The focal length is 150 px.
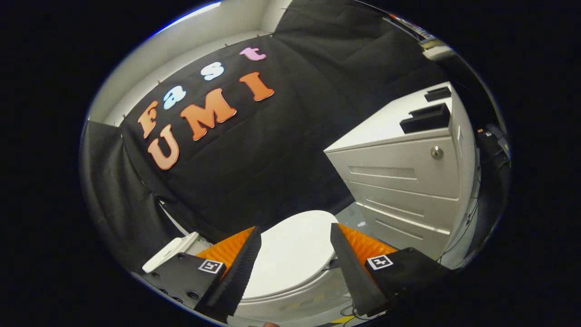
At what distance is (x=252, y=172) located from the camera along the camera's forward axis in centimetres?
100.2

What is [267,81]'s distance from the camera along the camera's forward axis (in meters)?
0.94

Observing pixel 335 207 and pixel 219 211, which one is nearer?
pixel 219 211

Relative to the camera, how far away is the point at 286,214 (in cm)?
111.9

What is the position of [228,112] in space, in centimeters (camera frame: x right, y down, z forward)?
(-47.0, -45.9, 89.6)

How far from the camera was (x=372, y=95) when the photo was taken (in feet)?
3.19

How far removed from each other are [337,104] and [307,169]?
0.63 meters

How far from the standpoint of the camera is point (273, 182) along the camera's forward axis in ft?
3.44

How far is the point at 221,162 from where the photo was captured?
3.096 feet

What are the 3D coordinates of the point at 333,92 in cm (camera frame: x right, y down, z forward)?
(30.1, -69.4, 100.2)

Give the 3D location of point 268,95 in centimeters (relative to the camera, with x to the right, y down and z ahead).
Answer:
(-19.3, -62.2, 95.4)

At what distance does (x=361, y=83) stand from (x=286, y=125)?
0.77 meters

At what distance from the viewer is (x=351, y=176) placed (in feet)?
1.31

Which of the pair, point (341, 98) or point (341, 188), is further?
point (341, 188)

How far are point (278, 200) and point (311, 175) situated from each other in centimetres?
32.0

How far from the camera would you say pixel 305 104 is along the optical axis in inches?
41.10

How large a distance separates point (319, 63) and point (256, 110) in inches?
28.06

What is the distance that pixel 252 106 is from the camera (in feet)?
3.08

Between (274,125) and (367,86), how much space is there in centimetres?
86.3

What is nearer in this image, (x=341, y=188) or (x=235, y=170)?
(x=235, y=170)

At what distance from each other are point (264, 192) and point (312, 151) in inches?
19.28
